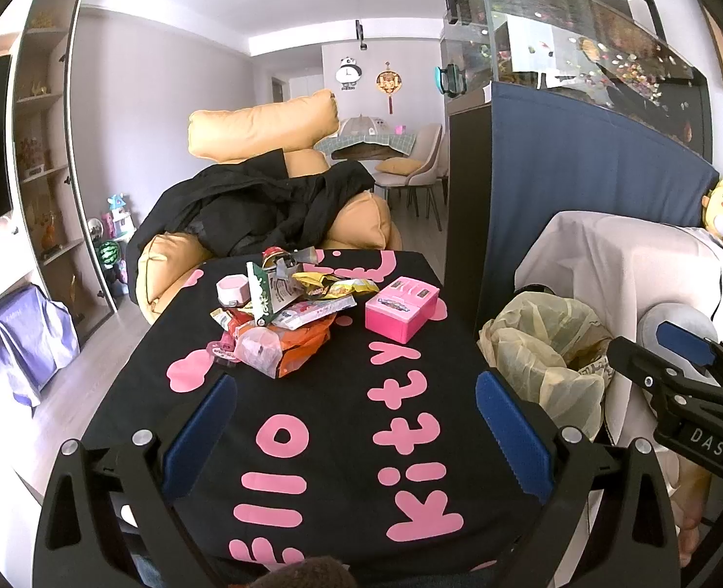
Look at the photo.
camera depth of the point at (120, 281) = 1.674 m.
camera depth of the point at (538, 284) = 0.632 m.
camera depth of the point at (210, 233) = 0.727 m.
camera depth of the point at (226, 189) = 0.724 m.
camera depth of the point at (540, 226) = 0.586 m.
